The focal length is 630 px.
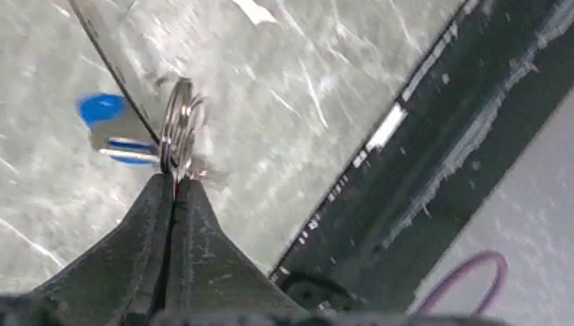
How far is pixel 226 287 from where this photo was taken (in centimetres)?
8.4

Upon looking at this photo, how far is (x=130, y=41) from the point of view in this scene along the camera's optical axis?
12.59 inches

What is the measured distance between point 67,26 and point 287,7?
0.396ft

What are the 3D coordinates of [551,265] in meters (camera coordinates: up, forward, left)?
(-0.083, 0.549, -0.214)

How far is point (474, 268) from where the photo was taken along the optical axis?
0.51m

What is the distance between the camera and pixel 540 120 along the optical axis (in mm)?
458

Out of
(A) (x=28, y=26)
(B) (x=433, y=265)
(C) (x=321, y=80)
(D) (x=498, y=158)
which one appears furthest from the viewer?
(B) (x=433, y=265)

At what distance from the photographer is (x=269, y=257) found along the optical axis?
0.43m

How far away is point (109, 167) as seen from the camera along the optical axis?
13.79 inches

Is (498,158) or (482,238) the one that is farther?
(482,238)

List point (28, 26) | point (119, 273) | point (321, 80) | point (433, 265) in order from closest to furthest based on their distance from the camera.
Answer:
point (119, 273) → point (28, 26) → point (321, 80) → point (433, 265)

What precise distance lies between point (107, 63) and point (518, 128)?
0.943ft

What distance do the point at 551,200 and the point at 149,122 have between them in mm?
324

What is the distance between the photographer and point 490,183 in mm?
470

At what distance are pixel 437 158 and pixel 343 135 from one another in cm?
7.6

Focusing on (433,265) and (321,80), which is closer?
(321,80)

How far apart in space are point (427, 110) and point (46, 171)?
242mm

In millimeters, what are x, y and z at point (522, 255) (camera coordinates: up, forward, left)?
(-72, 527, -184)

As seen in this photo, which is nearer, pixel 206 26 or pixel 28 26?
pixel 28 26

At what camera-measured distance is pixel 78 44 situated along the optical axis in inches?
12.18

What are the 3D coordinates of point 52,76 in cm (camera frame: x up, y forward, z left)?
(4.5, 31.2, 12.2)

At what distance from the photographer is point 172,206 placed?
11.9cm

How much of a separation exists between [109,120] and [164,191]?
0.732ft
